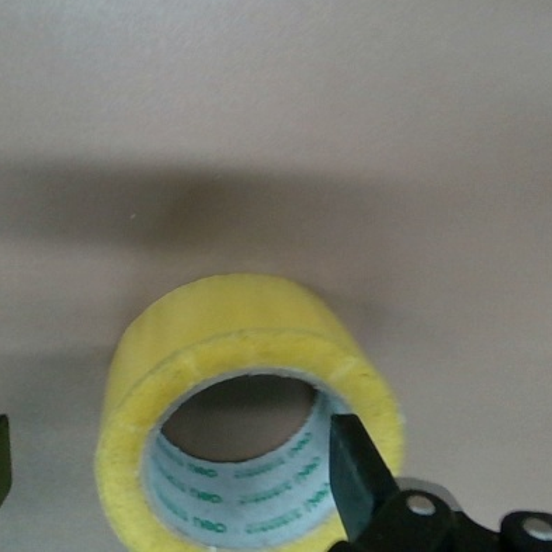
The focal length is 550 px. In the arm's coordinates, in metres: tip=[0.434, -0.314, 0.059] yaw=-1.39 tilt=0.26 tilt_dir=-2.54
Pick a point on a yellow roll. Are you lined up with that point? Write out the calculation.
Yellow roll: pixel (221, 327)
Where the gripper would land: (168, 390)
Error right in the picture ~ 0.019 m
Error up in the picture ~ 0.018 m
Picture right, in the arm's axes = (cos(yaw), sin(yaw)) = (cos(-1.39), sin(-1.39)) = (0.180, -0.984)
Picture up, in the arm's axes = (-sin(yaw), cos(yaw)) = (0.984, 0.180)
Move = error right * picture right + error up * picture up = 0.019 * (0.180, -0.984) + 0.018 * (0.984, 0.180) = (0.021, -0.015) m
Goal = tip + move = (0.434, -0.314) + (0.021, -0.015) = (0.455, -0.329) m
Length of the move = sqrt(0.021**2 + (-0.015)**2) = 0.026 m
Lined up (within 0.02 m)? 0.026 >= 0.02, so no
